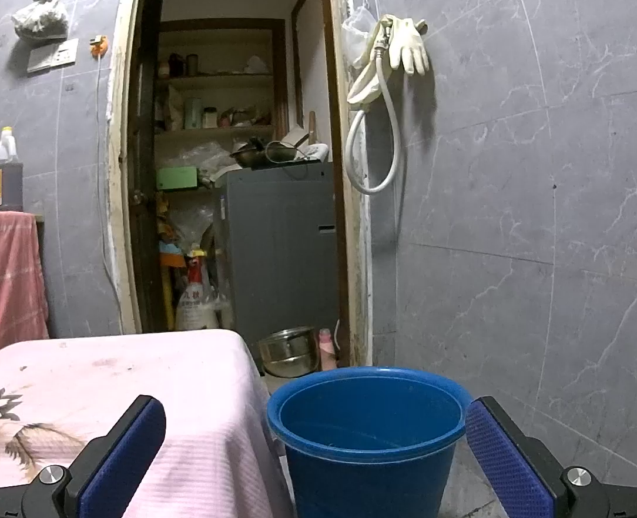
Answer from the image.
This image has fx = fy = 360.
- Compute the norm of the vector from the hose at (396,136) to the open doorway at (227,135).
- Around 150.7 cm
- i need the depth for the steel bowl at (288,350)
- Around 122.8 cm
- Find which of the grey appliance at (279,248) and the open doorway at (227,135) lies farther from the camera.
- The open doorway
